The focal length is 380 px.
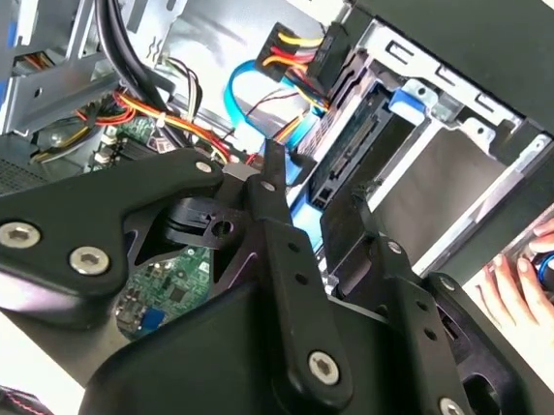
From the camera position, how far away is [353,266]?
0.429ft

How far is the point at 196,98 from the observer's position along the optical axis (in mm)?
282

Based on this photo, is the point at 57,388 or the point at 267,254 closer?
the point at 57,388

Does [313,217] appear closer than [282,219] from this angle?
No

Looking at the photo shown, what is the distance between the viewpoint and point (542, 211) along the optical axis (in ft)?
0.598

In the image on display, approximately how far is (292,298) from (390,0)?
0.127 meters

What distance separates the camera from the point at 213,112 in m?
0.350

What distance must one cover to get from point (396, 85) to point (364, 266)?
3.70 inches

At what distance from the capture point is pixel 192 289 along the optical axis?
1.428ft

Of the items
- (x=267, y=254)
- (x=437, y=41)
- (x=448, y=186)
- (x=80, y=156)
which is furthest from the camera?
(x=80, y=156)

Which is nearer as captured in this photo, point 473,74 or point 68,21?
point 473,74

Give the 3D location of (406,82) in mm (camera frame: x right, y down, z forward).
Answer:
(59, -57, 173)

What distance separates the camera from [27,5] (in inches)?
6.26

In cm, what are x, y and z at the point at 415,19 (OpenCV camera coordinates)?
(5.4, -7.3, 14.8)

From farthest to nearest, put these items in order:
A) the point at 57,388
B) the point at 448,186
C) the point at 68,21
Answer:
the point at 68,21
the point at 448,186
the point at 57,388

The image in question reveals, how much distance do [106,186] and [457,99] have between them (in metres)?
0.159

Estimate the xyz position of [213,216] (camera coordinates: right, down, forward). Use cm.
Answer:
(-1.8, 0.2, 10.9)

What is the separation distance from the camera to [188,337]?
0.064m

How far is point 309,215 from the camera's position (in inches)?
8.35

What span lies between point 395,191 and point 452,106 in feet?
0.532

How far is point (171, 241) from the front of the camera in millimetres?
110

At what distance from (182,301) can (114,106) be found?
23.1 centimetres

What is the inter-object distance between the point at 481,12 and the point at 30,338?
17.4 centimetres
